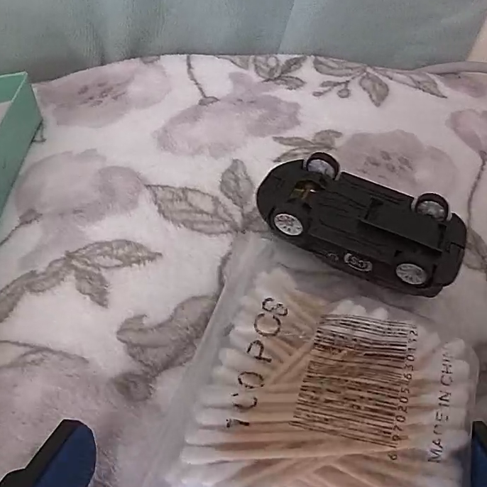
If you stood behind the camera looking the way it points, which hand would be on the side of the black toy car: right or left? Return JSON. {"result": "right"}
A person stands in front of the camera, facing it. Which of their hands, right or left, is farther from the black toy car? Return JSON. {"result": "right"}
